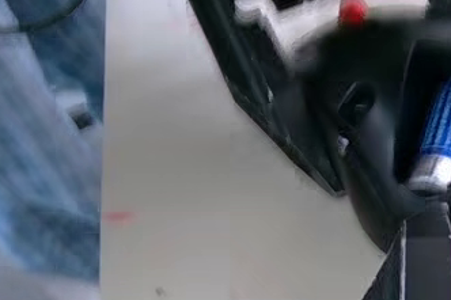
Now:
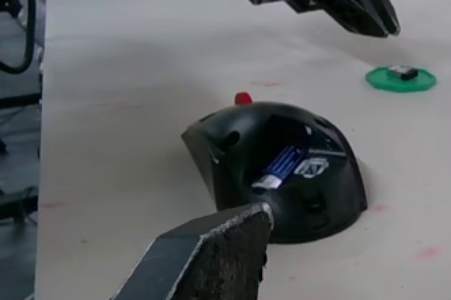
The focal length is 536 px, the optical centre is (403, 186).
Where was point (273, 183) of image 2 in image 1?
[447, 173]
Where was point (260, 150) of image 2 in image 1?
[410, 109]
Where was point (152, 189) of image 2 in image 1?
[251, 172]
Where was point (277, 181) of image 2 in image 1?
out of view
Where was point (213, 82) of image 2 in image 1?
out of view
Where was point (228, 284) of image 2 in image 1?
on the gripper
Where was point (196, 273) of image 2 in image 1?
on the gripper
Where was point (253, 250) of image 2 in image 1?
on the gripper
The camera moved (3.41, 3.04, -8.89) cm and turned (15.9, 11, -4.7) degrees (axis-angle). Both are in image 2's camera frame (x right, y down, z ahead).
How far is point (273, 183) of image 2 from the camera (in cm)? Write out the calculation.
In image 1: (447, 173)
Lens distortion: small
Without the rotation = (447, 173) rotated by (-15.9, -11, 4.7) degrees = (338, 325)
Shift in y = 325 - 183 = 142 px
Pixels from centre = 325 - 186 = 139 px
Depth = (focal length × move down - pixels from centre × move ahead) / shift = (536 × 3.04 - 139 × (-8.89)) / 142 = (1629.44 - (-1235.71)) / 142 = 2865.15 / 142 = 20.2 cm
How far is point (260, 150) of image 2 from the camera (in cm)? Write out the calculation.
In image 1: (410, 109)
Lens distortion: small
Without the rotation = (410, 109) rotated by (-15.9, -11, 4.7) degrees = (306, 255)
Shift in y = 255 - 150 = 105 px
Pixels from centre = 255 - 186 = 69 px
Depth = (focal length × move down - pixels from centre × move ahead) / shift = (536 × 3.04 - 69 × (-8.89)) / 105 = (1629.44 - (-613.41)) / 105 = 2242.85 / 105 = 21.4 cm
